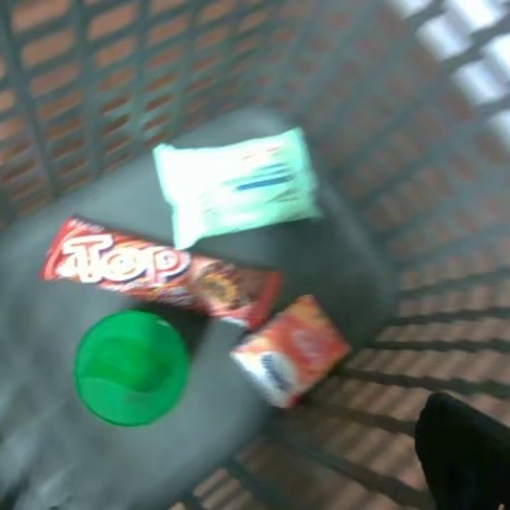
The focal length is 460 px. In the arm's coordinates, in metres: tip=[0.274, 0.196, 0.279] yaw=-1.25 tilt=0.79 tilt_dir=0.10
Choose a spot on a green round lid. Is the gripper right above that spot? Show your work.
Green round lid: at (132, 354)
Where the gripper would land: (126, 408)
Offset right in the picture ≈ 0.003 m
Offset up in the picture ≈ 0.030 m
Picture right, in the arm's axes = (cos(yaw), sin(yaw)) = (cos(-1.25), sin(-1.25)) = (0.315, -0.949)
Picture up, in the arm's axes = (-sin(yaw), cos(yaw)) = (0.949, 0.315)
Move = offset right × picture right + offset up × picture up = 0.003 × (0.315, -0.949) + 0.030 × (0.949, 0.315) = (0.029, 0.007) m
Target = tip + move = (0.274, 0.196) + (0.029, 0.007) = (0.303, 0.203) m
Distance to move = √(0.029² + 0.007²) = 0.030 m
Lined up (within 0.02 m)? 0.030 ≥ 0.02, so no
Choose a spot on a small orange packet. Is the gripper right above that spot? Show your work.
Small orange packet: at (289, 353)
Where the gripper would land: (126, 408)
Offset right in the picture ≈ 0.121 m
Offset up in the picture ≈ 0.040 m
Picture right, in the arm's axes = (cos(yaw), sin(yaw)) = (cos(-1.25), sin(-1.25)) = (0.315, -0.949)
Picture up, in the arm's axes = (-sin(yaw), cos(yaw)) = (0.949, 0.315)
Move = offset right × picture right + offset up × picture up = 0.121 × (0.315, -0.949) + 0.040 × (0.949, 0.315) = (0.076, -0.102) m
Target = tip + move = (0.274, 0.196) + (0.076, -0.102) = (0.350, 0.094) m
Distance to move = √(0.076² + (-0.102)²) = 0.127 m
Lined up (within 0.02 m)? 0.127 ≥ 0.02, so no
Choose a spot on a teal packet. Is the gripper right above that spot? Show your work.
Teal packet: at (240, 186)
Where the gripper would land: (126, 408)
Offset right in the picture ≈ 0.087 m
Offset up in the picture ≈ 0.174 m
Picture right, in the arm's axes = (cos(yaw), sin(yaw)) = (cos(-1.25), sin(-1.25)) = (0.315, -0.949)
Picture up, in the arm's axes = (-sin(yaw), cos(yaw)) = (0.949, 0.315)
Move = offset right × picture right + offset up × picture up = 0.087 × (0.315, -0.949) + 0.174 × (0.949, 0.315) = (0.193, -0.028) m
Target = tip + move = (0.274, 0.196) + (0.193, -0.028) = (0.467, 0.168) m
Distance to move = √(0.193² + (-0.028)²) = 0.195 m
Lined up (within 0.02 m)? 0.195 ≥ 0.02, so no
